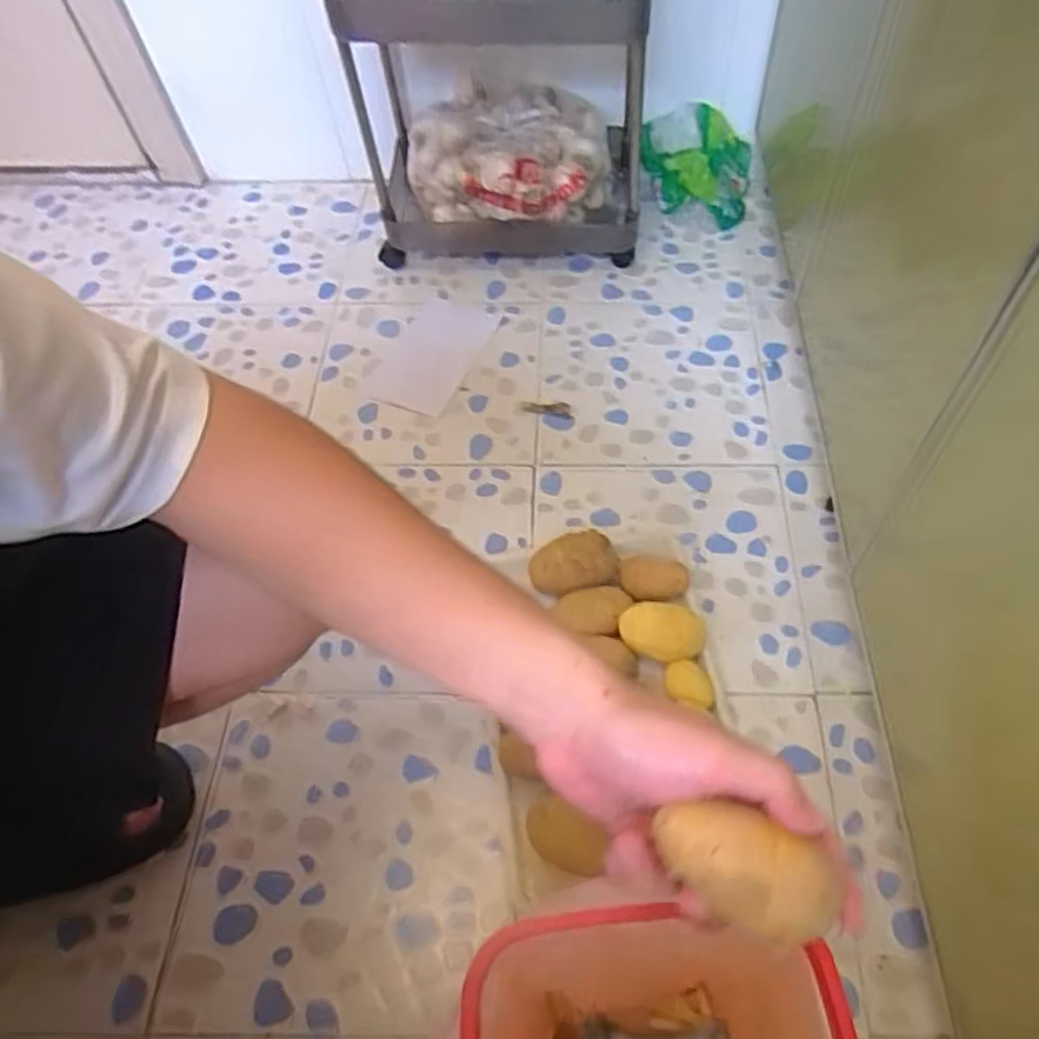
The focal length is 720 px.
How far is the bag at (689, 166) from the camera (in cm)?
113.2
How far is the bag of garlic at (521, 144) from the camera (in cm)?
103.4
